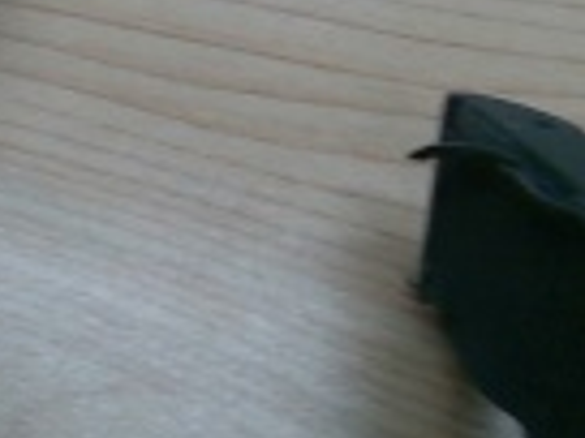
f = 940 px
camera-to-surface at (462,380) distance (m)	0.110
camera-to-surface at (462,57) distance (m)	0.128
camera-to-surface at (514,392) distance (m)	0.088
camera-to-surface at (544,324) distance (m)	0.083
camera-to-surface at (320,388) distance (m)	0.106
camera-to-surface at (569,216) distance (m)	0.078
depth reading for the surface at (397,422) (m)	0.107
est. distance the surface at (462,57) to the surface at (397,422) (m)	0.048
